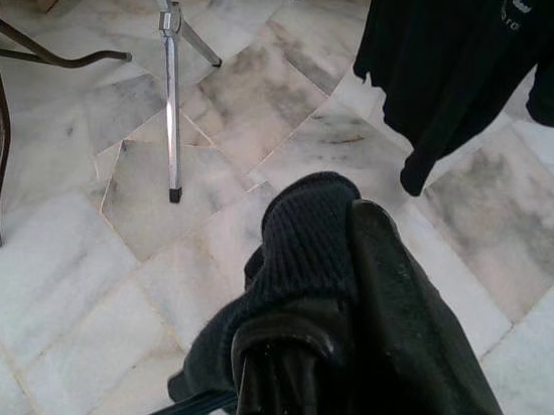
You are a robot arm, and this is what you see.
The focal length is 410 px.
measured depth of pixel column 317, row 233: 2.8 in
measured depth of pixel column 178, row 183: 35.9 in
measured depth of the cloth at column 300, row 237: 2.8 in
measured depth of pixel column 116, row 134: 40.2 in
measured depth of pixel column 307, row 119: 41.7 in
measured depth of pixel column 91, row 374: 29.7 in
